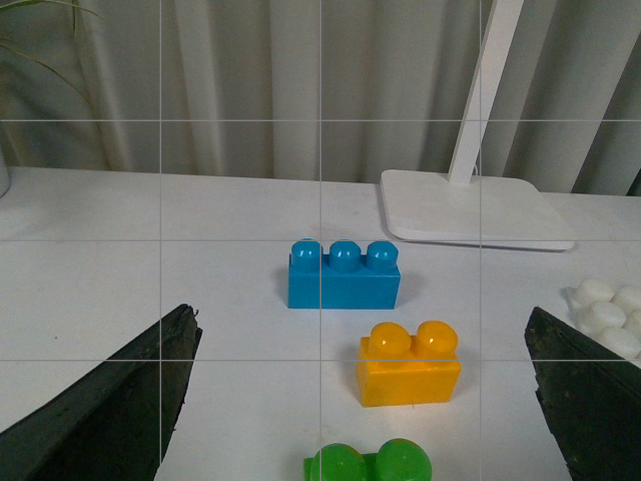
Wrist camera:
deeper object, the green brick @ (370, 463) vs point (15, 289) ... point (15, 289)
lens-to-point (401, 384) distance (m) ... 0.26
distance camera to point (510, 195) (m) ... 0.53
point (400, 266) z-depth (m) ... 0.42
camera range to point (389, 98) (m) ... 0.58
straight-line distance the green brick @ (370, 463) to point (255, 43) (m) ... 0.55
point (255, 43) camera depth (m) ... 0.56
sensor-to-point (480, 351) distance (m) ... 0.32
